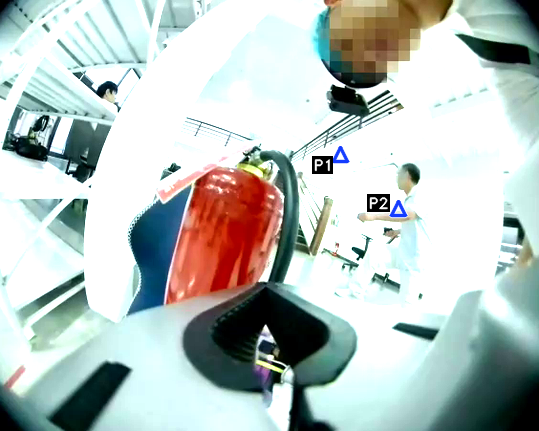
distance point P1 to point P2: 5.5 ft.
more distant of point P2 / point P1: Point P1.
